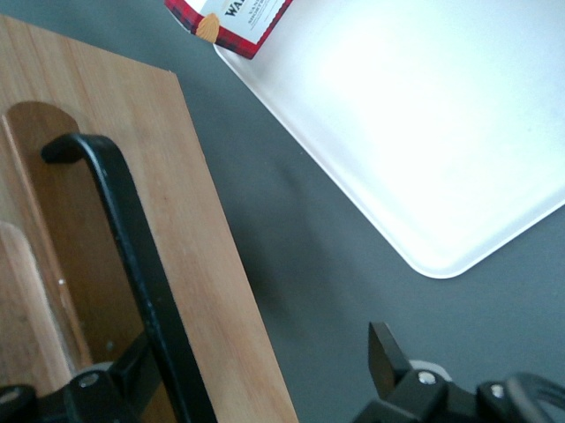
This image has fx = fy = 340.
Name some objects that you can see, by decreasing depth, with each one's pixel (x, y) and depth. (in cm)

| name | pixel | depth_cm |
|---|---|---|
| red plaid box | [240, 26] | 33.6 |
| white plastic tray | [442, 122] | 31.5 |

